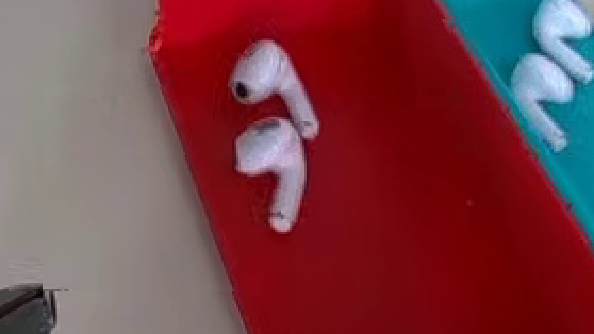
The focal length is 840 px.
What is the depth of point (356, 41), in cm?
31.6
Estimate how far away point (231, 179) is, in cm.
27.2
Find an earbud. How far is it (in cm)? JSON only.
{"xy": [269, 145], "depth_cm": 26.2}
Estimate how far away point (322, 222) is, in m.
0.267
